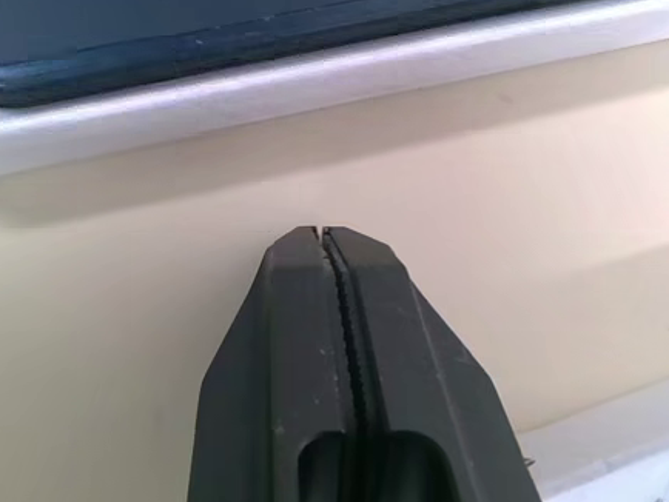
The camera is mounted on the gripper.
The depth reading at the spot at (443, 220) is 11.1 centimetres.
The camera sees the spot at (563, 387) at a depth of 11.2 centimetres.
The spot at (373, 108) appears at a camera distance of 10.9 centimetres.
